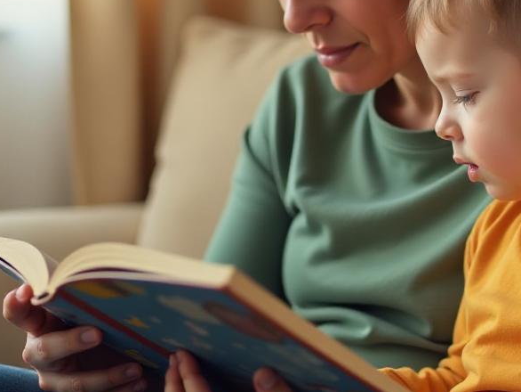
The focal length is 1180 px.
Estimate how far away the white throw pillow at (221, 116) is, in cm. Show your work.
Opposite edges: (249, 27), (190, 256)
Actual size ≈ 36.6 cm
Size in the image = √((249 - 190)² + (256 - 27)²) = 236 px
Depth = focal length × actual size / size in the image = 1180 × 36.6 / 236 = 183.0 cm
